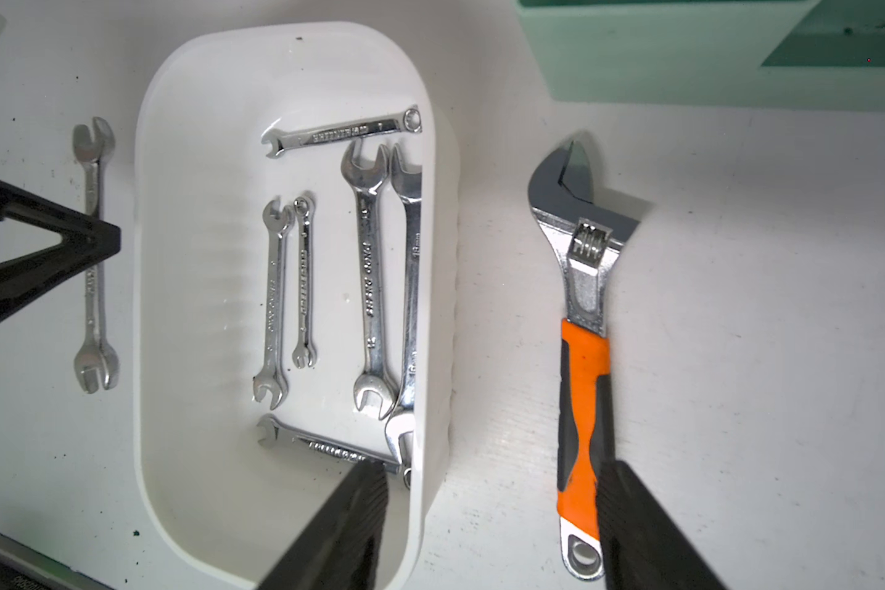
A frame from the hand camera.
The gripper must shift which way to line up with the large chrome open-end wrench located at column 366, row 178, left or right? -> Hmm, left.
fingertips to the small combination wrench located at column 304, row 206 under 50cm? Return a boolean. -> True
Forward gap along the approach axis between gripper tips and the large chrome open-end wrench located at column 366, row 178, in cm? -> I'd say 16.5cm.
